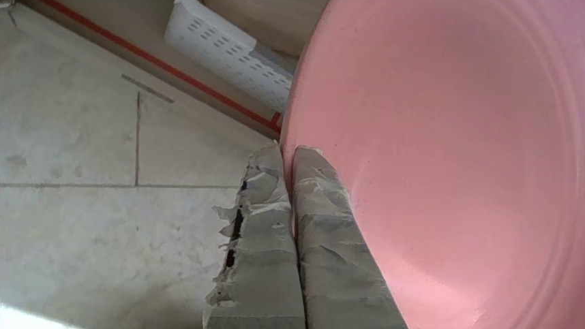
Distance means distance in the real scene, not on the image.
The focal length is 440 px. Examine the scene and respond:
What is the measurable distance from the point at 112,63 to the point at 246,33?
0.180m

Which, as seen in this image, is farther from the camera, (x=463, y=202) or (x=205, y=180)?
(x=205, y=180)

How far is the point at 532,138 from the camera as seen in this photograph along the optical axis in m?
0.205

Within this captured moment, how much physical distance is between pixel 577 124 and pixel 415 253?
9.6cm

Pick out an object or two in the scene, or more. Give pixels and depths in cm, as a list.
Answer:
- white perforated basket (222, 50): 45.5 cm
- matte pink dish (468, 161): 19.1 cm

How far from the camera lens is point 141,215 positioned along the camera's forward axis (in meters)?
0.624

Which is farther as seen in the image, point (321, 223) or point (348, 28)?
point (348, 28)

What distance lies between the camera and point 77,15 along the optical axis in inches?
19.84

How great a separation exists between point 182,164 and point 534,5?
0.529 m

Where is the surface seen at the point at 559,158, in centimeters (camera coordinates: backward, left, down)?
(-20.9, -11.8, -0.2)

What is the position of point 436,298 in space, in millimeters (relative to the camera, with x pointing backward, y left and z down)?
(-185, -59, 56)

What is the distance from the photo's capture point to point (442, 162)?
0.184 meters

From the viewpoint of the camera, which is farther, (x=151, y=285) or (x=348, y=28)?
(x=151, y=285)

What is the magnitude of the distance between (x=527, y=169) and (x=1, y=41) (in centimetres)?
52.6

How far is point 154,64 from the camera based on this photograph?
53.2cm

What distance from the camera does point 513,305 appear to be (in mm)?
198

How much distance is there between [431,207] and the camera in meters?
0.182

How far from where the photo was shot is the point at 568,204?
0.687 ft
